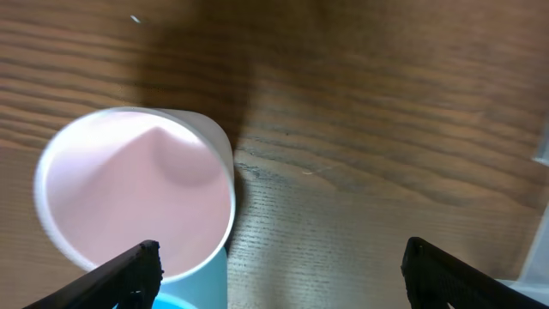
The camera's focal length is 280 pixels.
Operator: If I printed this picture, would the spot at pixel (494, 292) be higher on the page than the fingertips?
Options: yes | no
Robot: no
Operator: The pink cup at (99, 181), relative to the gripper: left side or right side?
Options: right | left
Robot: left
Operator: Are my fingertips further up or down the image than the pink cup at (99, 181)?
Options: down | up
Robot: down
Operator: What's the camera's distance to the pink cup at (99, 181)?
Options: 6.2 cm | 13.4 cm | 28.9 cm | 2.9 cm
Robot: 13.4 cm
